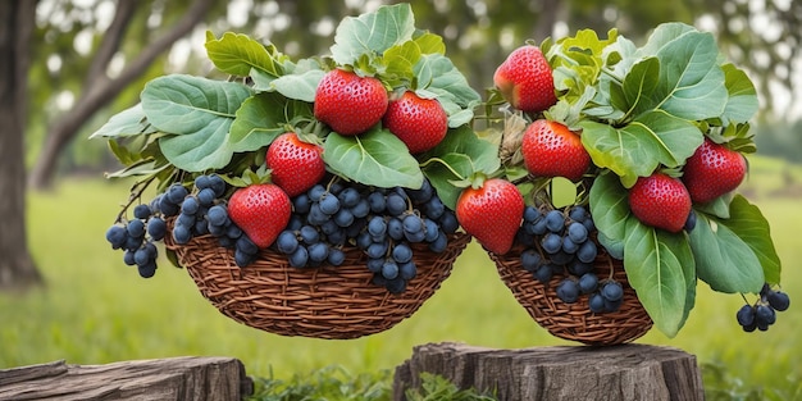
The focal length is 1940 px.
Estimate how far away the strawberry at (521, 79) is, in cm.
111.4
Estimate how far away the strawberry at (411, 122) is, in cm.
108.3
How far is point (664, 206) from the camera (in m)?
1.081
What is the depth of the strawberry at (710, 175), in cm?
110.1
